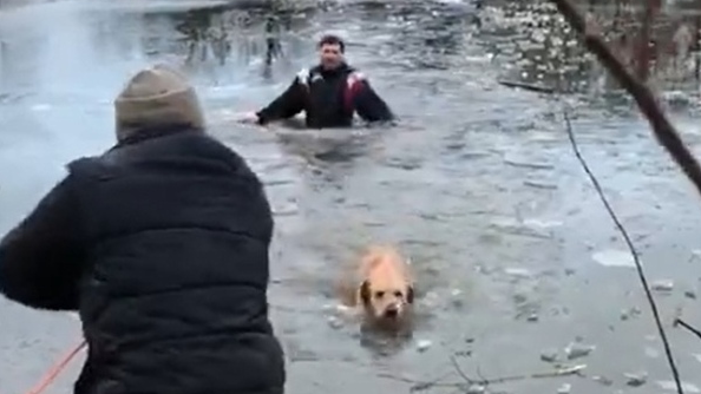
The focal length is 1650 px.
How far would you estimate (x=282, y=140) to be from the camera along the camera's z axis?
1424cm

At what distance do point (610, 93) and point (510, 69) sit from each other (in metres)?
2.75

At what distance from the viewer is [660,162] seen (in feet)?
43.2

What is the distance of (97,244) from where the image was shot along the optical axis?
3.54m

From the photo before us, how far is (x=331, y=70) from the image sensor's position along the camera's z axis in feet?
46.4

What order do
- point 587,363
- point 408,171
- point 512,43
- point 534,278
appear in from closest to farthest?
point 587,363 → point 534,278 → point 408,171 → point 512,43

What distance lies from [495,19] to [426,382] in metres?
17.8

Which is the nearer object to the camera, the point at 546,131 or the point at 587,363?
the point at 587,363

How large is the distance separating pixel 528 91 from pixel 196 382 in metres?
13.7

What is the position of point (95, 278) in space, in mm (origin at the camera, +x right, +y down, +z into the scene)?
(-549, 176, 3555)

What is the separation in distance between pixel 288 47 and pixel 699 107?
6.58 meters

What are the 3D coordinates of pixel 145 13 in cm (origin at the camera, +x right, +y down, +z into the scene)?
(-307, -275, 2474)

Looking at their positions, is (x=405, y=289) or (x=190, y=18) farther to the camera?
(x=190, y=18)

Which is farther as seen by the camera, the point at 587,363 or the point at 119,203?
the point at 587,363

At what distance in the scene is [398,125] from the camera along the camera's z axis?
14.9 metres

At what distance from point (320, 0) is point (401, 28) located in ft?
16.6

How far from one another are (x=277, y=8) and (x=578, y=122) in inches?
479

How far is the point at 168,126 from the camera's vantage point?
3.64m

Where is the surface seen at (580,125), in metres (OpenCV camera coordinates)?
(2.05, -0.64, 14.77)

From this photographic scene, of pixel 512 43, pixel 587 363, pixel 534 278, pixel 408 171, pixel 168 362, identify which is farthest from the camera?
pixel 512 43

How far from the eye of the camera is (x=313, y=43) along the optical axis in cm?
2159

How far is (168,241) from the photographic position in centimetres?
353

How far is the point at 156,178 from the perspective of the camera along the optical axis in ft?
11.7
